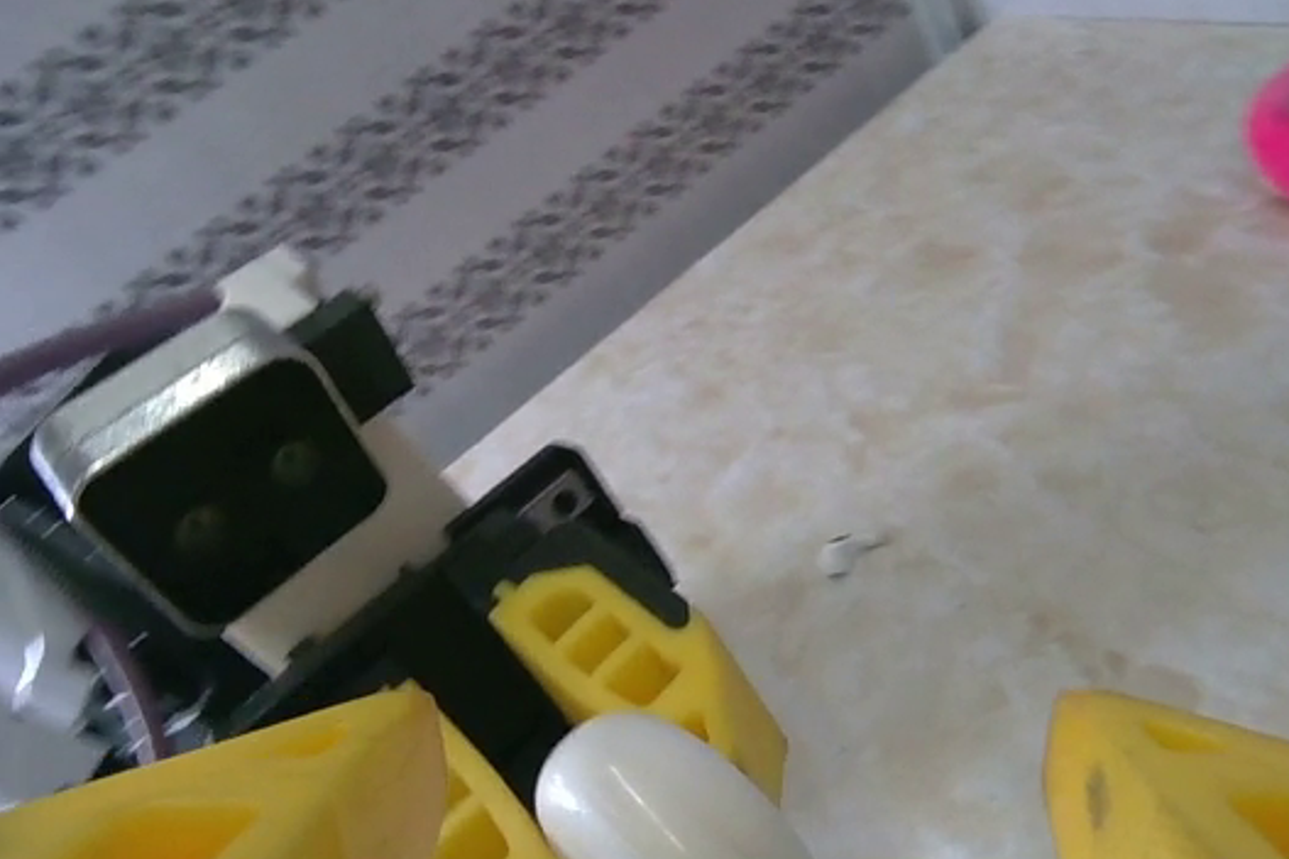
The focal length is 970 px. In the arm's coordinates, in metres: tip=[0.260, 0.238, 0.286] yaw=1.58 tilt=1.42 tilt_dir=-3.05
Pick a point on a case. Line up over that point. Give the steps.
Case: pixel (683, 847)
Spot straight below the gripper: below the picture
Error right in the picture ≈ -0.023 m
Error up in the picture ≈ 0.007 m
Picture right, in the arm's axes = (cos(yaw), sin(yaw)) = (cos(1.58), sin(1.58)) = (-0.009, 1.000)
Picture up, in the arm's axes = (-sin(yaw), cos(yaw)) = (-1.000, -0.009)
Move = error right × picture right + error up × picture up = -0.023 × (-0.009, 1.000) + 0.007 × (-1.000, -0.009) = (-0.007, -0.023) m
New position = tip + move = (0.260, 0.238) + (-0.007, -0.023) = (0.253, 0.215) m
Length of the move = √((-0.007)² + (-0.023)²) = 0.024 m
Lined up to begin with (within 0.02 m)? 0.024 ≥ 0.02, so no
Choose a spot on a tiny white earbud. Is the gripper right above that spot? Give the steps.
Tiny white earbud: pixel (849, 554)
Spot straight below the gripper: below the picture
Error right in the picture ≈ -0.075 m
Error up in the picture ≈ 0.283 m
Picture right, in the arm's axes = (cos(yaw), sin(yaw)) = (cos(1.58), sin(1.58)) = (-0.009, 1.000)
Picture up, in the arm's axes = (-sin(yaw), cos(yaw)) = (-1.000, -0.009)
Move = error right × picture right + error up × picture up = -0.075 × (-0.009, 1.000) + 0.283 × (-1.000, -0.009) = (-0.282, -0.078) m
New position = tip + move = (0.260, 0.238) + (-0.282, -0.078) = (-0.022, 0.160) m
Length of the move = √((-0.282)² + (-0.078)²) = 0.293 m
Lined up (within 0.02 m)? 0.293 ≥ 0.02, so no
